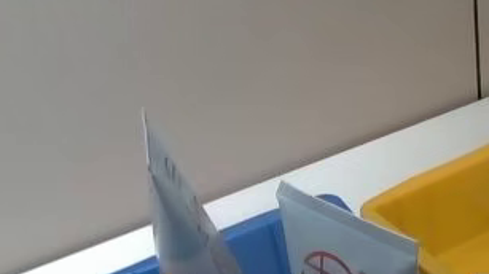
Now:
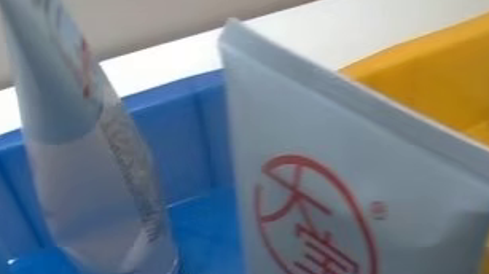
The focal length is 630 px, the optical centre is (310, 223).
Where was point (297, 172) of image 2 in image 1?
[321, 260]
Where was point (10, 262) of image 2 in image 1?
out of view
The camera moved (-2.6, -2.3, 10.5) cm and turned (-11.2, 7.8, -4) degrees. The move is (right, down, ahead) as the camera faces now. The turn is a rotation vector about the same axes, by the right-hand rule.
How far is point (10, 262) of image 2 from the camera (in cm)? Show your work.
Same point in image 1: out of view, so can't triangulate
Depth by eye ~ 31.7 cm
